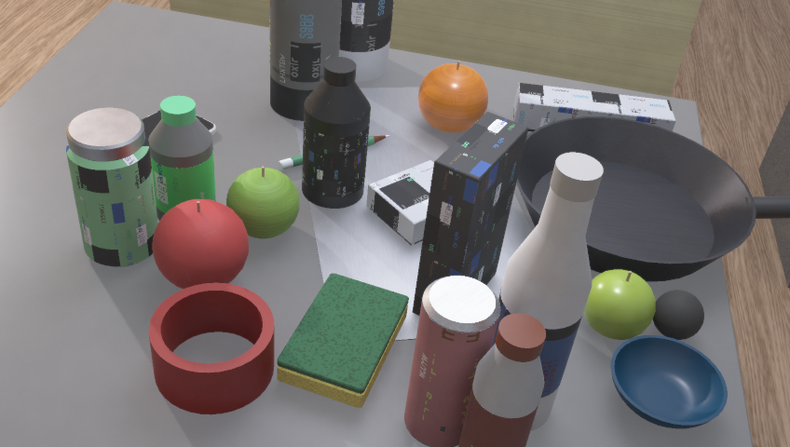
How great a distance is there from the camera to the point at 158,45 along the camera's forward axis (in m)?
1.071

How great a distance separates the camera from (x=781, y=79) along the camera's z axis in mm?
2763

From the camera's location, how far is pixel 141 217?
735 mm

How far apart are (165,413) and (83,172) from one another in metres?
0.204

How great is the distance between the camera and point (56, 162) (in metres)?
0.870

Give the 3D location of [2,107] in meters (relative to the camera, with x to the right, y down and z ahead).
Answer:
(-0.426, -0.126, 0.936)

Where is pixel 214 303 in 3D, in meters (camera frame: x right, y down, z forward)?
(-0.145, 0.064, 0.693)

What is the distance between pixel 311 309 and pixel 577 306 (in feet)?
0.752

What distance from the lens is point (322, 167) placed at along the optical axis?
82.1 cm

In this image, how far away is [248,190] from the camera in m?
0.771

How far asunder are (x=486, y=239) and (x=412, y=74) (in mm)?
408

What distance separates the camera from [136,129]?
0.701 m

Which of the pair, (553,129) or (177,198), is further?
(553,129)

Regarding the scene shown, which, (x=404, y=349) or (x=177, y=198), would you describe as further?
(x=177, y=198)

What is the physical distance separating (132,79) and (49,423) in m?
0.490

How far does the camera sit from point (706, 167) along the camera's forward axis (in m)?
0.912

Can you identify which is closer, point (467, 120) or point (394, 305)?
point (394, 305)
